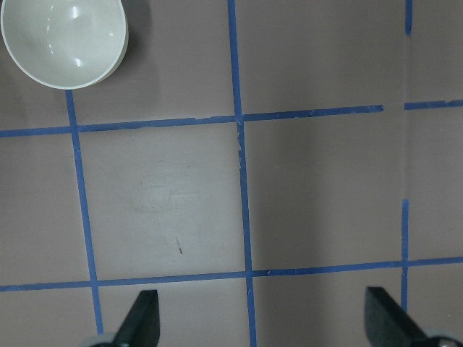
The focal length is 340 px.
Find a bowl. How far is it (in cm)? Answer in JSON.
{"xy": [68, 43], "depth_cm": 46.6}
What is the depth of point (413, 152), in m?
0.493
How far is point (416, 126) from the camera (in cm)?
48.6
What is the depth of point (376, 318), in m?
0.133
